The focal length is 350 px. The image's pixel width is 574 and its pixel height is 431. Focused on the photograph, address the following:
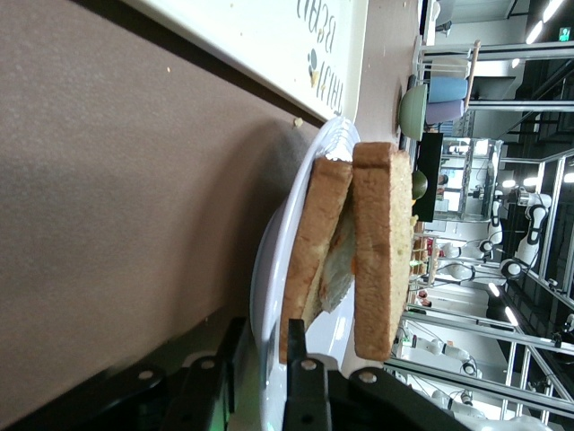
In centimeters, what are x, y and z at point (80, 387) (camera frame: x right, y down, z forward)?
(-6.1, 4.9, 10.0)

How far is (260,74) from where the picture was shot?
17.0 cm

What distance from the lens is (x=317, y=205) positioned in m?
0.173

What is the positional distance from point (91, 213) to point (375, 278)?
13.7cm

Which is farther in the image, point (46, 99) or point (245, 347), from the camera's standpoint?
point (245, 347)

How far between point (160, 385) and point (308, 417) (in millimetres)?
51

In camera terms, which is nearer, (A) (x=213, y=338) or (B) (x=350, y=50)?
(A) (x=213, y=338)

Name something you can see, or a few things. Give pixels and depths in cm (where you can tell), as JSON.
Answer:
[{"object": "plate", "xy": [270, 260]}, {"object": "top slice", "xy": [377, 252], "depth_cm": 18.1}]

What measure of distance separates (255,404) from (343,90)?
0.898ft

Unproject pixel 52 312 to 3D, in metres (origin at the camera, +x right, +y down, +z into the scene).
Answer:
(-0.062, 0.024, 0.089)

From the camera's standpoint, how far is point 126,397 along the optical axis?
9.9 cm

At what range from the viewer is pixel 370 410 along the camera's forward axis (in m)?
0.103

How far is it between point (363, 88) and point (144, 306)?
1.283ft

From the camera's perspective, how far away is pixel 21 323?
83 millimetres

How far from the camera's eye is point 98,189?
0.098 m

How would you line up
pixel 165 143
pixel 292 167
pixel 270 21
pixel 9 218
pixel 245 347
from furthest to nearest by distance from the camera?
pixel 292 167 > pixel 270 21 > pixel 245 347 > pixel 165 143 > pixel 9 218

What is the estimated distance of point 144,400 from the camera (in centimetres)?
10.4

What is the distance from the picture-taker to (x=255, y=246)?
0.196 m
